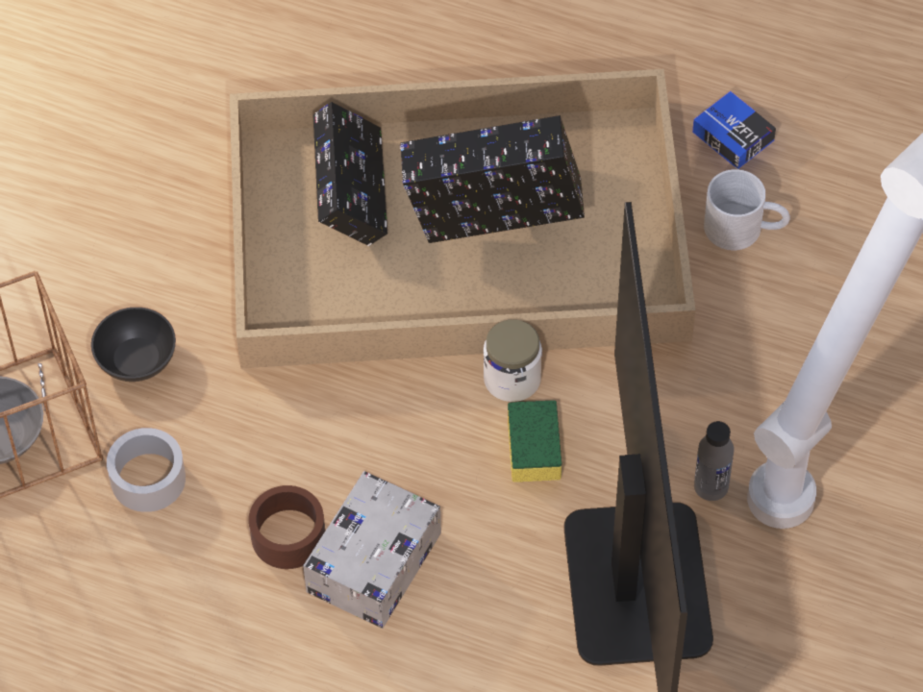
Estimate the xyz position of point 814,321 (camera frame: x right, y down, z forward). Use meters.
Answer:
(0.471, -0.033, 3.816)

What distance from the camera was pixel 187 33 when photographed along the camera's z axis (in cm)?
408.9

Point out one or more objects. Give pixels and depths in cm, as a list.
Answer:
- sponge (534, 441): 367.3 cm

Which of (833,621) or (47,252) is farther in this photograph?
(47,252)

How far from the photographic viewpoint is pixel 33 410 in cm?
372.4

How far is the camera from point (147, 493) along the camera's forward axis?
11.906 ft

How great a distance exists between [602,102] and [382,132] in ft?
1.017

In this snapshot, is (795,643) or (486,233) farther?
(486,233)

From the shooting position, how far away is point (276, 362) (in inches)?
148.74

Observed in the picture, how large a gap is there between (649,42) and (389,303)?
57.4cm

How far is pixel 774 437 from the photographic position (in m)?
3.489

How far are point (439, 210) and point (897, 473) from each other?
0.687 metres

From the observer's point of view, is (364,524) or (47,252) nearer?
(364,524)

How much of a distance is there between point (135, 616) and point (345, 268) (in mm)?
581

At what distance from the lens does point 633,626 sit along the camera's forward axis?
3563 millimetres

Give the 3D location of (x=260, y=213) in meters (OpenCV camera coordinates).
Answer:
(-0.276, -0.181, 3.915)

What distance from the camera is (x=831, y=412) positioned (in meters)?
3.739

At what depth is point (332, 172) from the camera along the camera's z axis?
3843 mm
